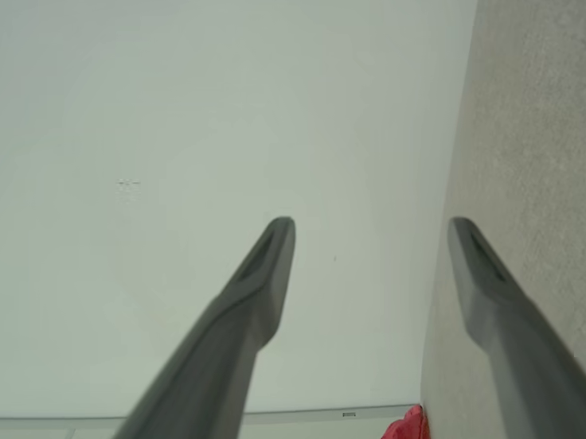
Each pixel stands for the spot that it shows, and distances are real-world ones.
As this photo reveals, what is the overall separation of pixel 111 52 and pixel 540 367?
658 mm

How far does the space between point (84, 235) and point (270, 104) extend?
45.9 cm

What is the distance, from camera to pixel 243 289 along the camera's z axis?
88 mm

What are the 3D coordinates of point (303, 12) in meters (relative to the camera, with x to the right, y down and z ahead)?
(0.014, -0.281, 0.521)

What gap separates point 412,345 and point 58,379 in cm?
93.9

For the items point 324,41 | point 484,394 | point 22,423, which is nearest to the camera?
point 484,394

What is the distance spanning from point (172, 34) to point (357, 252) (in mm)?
489

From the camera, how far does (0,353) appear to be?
109.0 centimetres

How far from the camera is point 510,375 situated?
63mm

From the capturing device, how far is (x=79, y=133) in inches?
26.57

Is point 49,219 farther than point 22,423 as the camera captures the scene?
No

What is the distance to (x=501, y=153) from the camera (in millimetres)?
262

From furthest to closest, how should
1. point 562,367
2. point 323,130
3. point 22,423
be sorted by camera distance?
point 22,423, point 323,130, point 562,367

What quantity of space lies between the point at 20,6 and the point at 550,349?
711 mm

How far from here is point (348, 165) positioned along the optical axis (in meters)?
0.660

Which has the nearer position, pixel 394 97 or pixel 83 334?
pixel 394 97

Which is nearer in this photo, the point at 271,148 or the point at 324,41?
the point at 324,41

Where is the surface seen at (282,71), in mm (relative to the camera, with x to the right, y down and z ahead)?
(-15, -218, 574)

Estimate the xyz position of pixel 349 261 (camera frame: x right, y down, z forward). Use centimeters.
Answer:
(11.6, 8.6, 79.7)

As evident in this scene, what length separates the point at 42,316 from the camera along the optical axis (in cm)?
98.1

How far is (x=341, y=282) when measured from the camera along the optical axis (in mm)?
838

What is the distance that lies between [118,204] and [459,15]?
0.650 meters

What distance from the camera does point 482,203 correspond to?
0.980 ft
